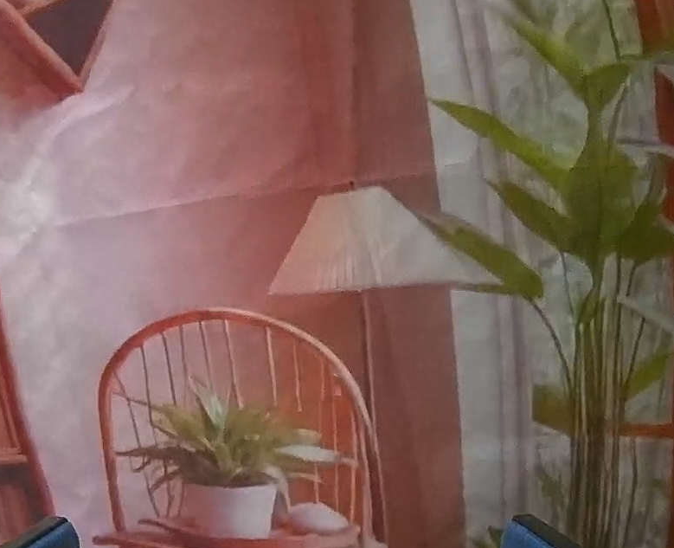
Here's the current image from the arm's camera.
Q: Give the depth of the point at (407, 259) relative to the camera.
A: That's 0.792 metres.
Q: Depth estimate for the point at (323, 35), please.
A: Maybe 0.781 metres.
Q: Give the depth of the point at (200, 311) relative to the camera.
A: Maybe 0.853 metres.
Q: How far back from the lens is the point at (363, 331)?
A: It's about 0.813 metres away.
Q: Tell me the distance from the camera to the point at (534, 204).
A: Looks like 0.755 metres.
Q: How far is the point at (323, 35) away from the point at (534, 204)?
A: The distance is about 0.331 metres.
